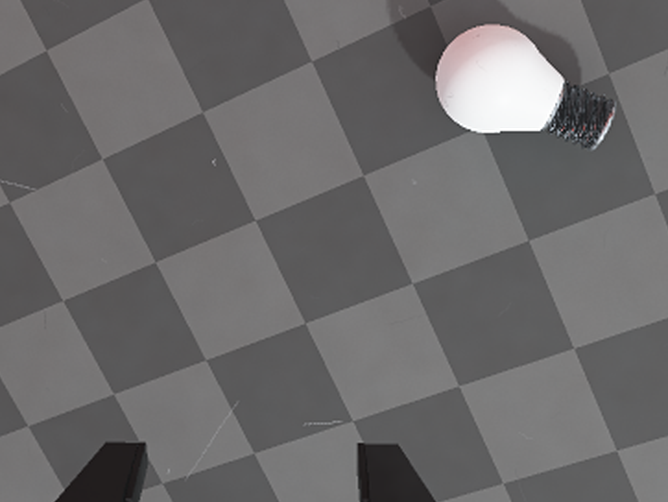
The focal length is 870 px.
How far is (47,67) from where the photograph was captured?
24.8 cm

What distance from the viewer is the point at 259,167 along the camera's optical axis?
0.248m

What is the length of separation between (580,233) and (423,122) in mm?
52

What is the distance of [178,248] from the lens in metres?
0.260

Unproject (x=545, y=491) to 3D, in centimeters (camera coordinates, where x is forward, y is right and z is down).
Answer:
(26.8, 6.3, 7.2)

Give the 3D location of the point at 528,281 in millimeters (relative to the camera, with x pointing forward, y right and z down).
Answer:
(248, 54, 8)

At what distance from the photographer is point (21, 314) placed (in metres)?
0.275

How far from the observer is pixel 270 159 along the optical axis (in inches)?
9.74

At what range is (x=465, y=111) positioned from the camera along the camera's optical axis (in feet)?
0.696

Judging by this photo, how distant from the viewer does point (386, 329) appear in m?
0.259

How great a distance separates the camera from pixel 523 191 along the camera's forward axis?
240 mm

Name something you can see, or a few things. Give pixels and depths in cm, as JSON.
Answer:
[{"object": "bulb", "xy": [515, 89], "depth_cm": 20.7}]
